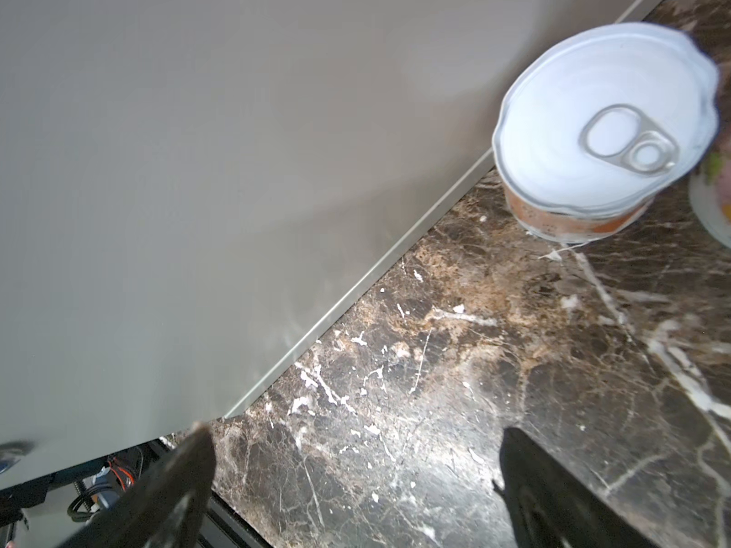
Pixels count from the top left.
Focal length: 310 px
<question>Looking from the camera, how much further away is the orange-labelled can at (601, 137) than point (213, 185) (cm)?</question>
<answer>3 cm</answer>
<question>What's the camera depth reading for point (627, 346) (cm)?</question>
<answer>16 cm</answer>
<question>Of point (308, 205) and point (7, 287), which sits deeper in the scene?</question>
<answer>Point (308, 205)</answer>
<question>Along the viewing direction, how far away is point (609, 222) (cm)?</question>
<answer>14 cm</answer>
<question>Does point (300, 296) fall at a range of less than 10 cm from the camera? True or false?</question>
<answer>False</answer>
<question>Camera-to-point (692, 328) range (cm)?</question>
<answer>15 cm</answer>
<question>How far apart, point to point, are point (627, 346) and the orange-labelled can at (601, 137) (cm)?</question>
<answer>10 cm</answer>
